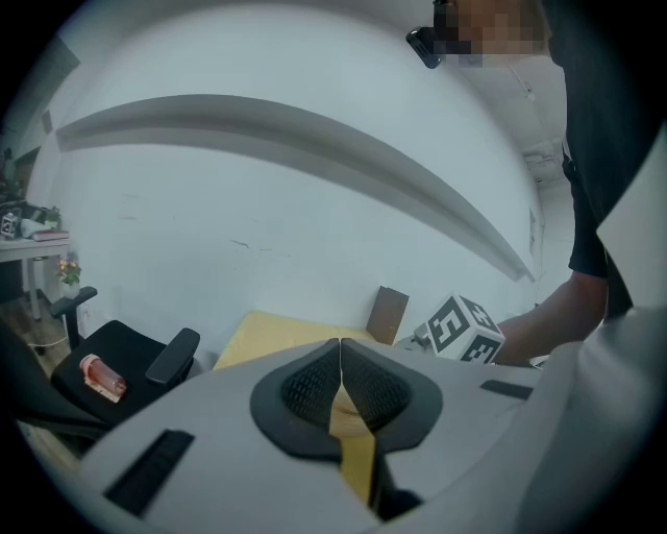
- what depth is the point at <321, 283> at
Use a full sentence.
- From the viewpoint of this photo, the point at <321, 283> is 25.1 in away.
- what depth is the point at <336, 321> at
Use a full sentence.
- From the viewpoint of this photo, the point at <336, 321> is 26.4 in away.
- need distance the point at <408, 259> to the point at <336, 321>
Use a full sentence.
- A straight line from the point at <408, 259> to the point at <336, 321> would be 18.1 in long.
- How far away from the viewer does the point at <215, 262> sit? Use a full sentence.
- The range from the camera to the point at <215, 262> is 20.0 in.
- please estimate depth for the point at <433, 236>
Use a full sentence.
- The camera is separated from the point at <433, 236> by 30.8 in.
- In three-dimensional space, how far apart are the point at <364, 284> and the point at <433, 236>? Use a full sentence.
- The point at <433, 236> lies at a distance from the point at <364, 284> of about 19.1 in.
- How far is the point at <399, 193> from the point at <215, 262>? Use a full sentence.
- The point at <215, 262> lies at a distance from the point at <399, 193> of about 33.7 in.
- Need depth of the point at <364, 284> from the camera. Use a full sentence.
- The point at <364, 284> has a depth from the camera of 27.2 in.
